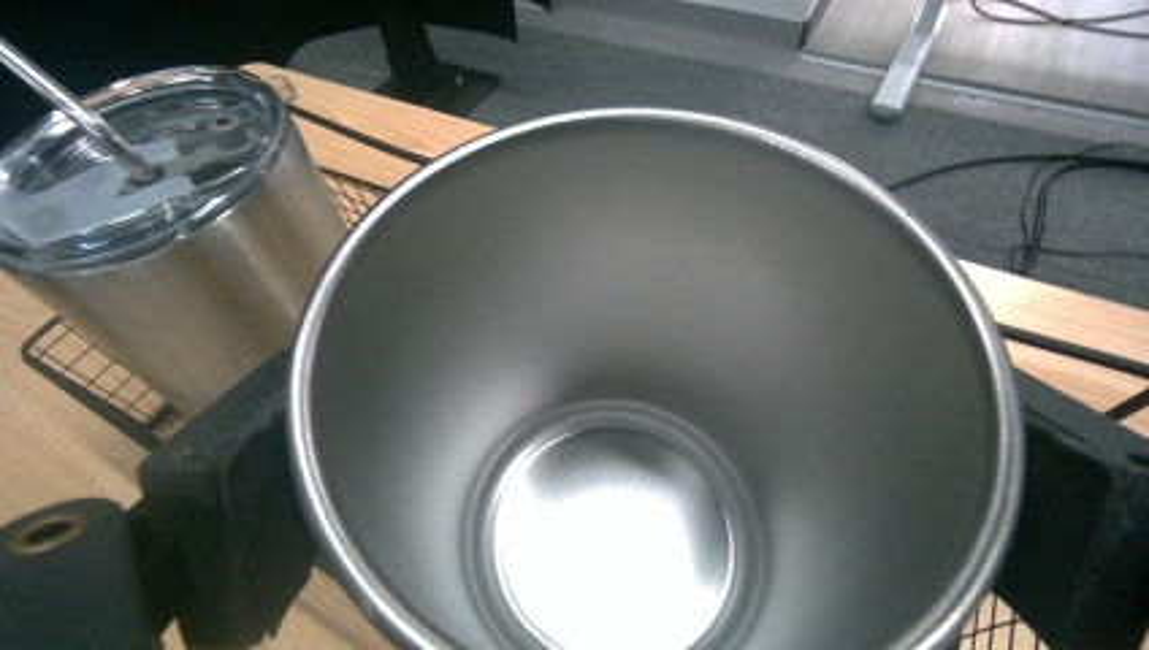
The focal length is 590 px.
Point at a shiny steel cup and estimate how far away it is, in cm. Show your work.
Position in the image: (177, 261)
Edge pixels: (59, 310), (297, 135)
Size in pixels = √((297 - 59)² + (310 - 135)²) = 295 px
True size ≈ 7.9 cm
Depth = focal length × true size / size in pixels = 590 × 7.9 / 295 = 15.8 cm
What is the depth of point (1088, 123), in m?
1.285
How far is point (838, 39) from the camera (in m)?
1.563
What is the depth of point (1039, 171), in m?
1.221
